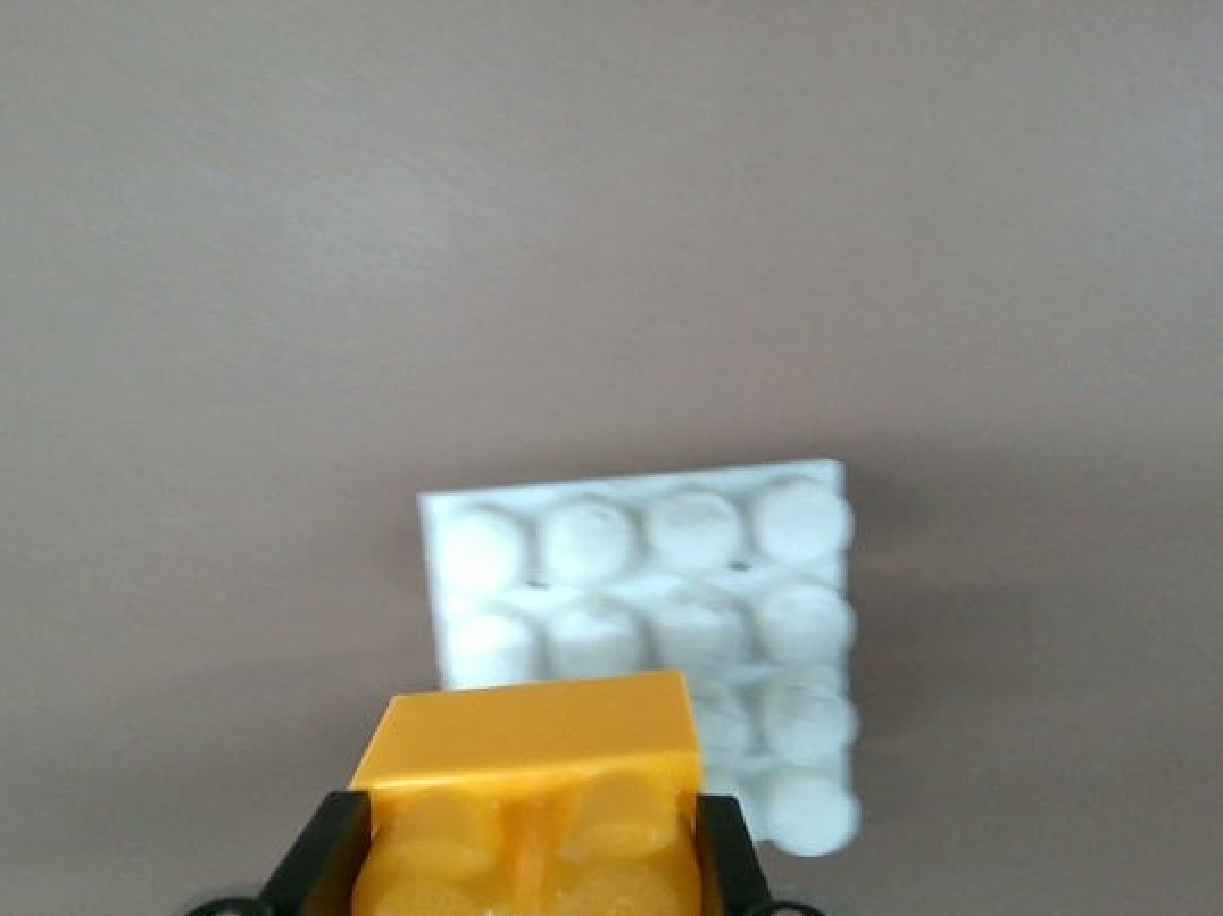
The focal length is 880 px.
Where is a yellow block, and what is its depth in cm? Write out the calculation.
Location: (526, 801)
Endpoints: (374, 843), (691, 816)
Apparent size = √((691 − 374)² + (843 − 816)²) = 318 px
True size ≈ 5.3 cm
Distance from the camera = focal length × true size / apparent size = 880 × 5.3 / 318 = 14.7 cm
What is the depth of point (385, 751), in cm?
16.4
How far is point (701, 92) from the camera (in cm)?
25.4
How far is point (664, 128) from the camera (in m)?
0.255
